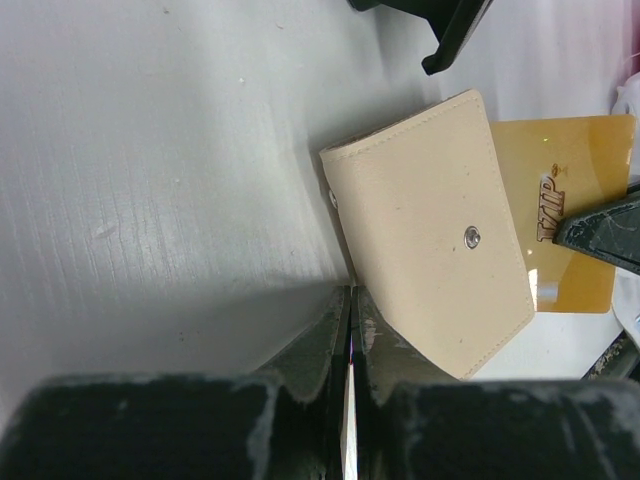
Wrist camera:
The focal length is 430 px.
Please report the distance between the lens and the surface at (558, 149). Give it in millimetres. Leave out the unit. 157
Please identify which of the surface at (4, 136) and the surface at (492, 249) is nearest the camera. surface at (4, 136)
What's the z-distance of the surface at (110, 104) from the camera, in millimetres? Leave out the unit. 105
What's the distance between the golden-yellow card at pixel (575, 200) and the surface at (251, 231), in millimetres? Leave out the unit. 127
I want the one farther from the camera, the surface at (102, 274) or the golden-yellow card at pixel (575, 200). golden-yellow card at pixel (575, 200)
